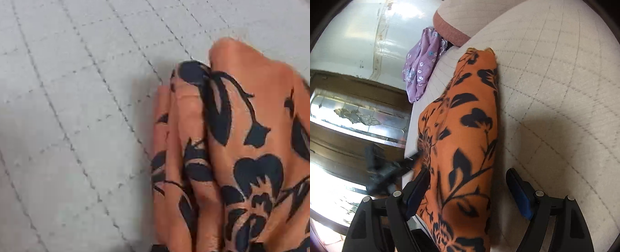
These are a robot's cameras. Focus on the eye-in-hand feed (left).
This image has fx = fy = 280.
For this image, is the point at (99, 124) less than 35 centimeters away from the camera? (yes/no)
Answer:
yes
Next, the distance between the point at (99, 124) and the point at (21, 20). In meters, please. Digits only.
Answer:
0.113
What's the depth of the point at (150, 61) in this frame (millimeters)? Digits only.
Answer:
207
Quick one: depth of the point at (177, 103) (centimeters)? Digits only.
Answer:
13.1
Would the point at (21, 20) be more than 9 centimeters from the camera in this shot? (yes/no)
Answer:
yes
